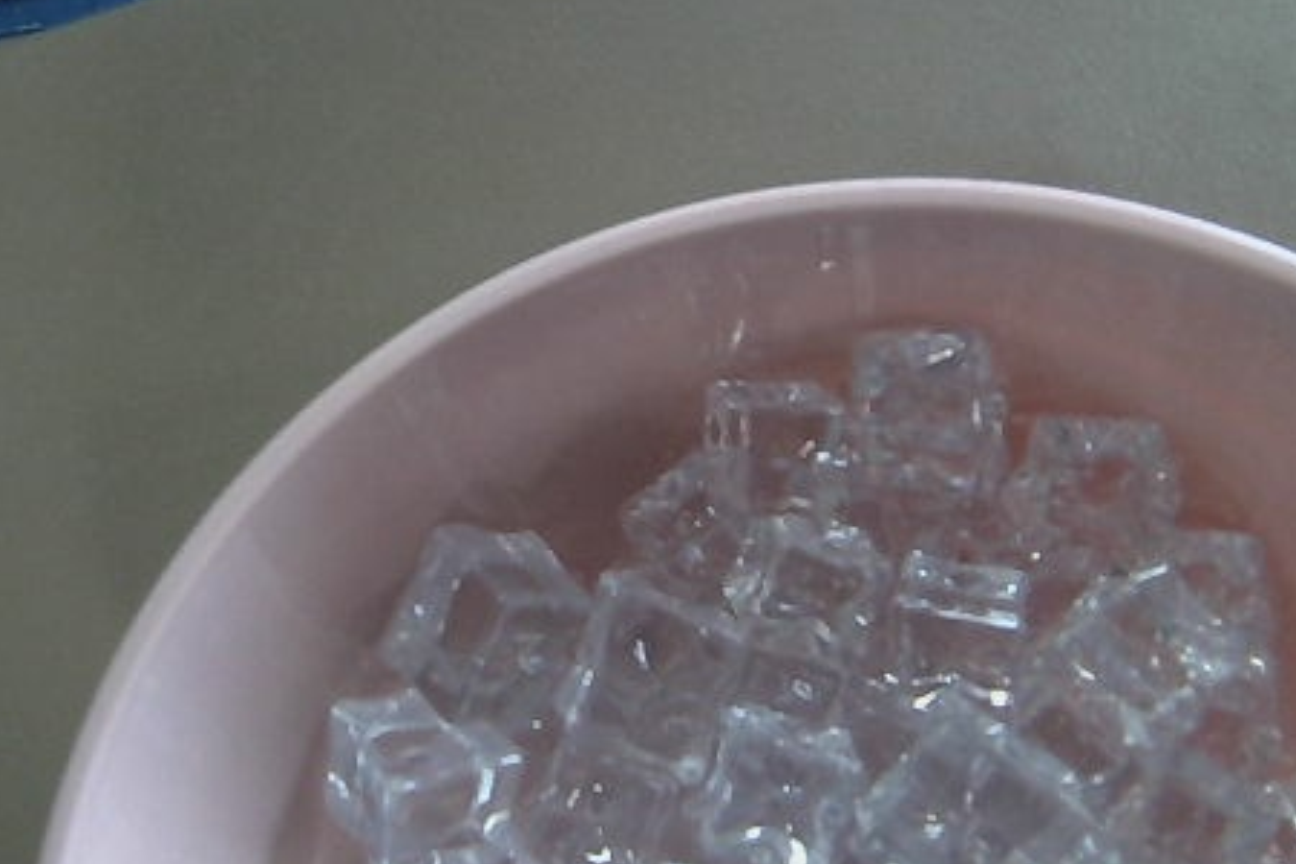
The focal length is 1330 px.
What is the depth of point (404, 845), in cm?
20.7
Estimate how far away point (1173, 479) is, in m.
0.201
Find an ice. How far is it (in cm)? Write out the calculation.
Location: (488, 617)
Edges: (454, 714), (517, 535)
Span in the image = sqrt((517 - 454)^2 + (714 - 535)^2) = 190 px
True span: about 3.0 cm
Distance = focal length * true span / span in the image = 1330 * 3.0 / 190 = 21.0 cm
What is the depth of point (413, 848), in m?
0.207
